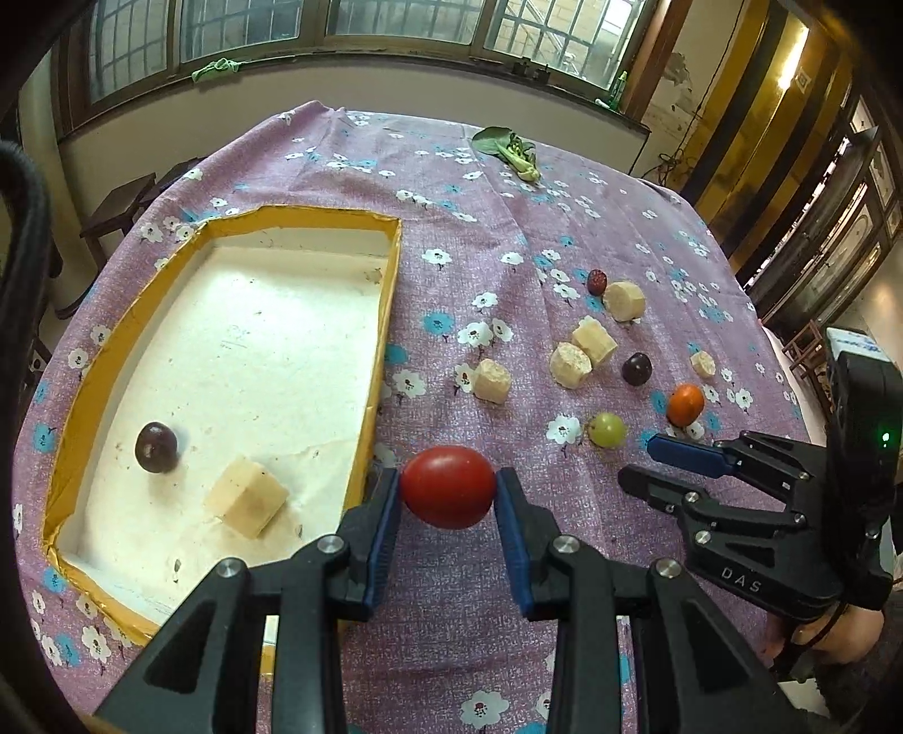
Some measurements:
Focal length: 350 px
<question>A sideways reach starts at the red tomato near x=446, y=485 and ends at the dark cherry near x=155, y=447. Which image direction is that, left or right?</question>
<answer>Left</answer>
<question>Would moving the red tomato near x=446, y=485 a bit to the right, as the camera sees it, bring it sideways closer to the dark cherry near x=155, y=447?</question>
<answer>No</answer>
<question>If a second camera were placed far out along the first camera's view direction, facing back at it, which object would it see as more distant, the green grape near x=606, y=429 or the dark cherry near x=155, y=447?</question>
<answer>The dark cherry</answer>
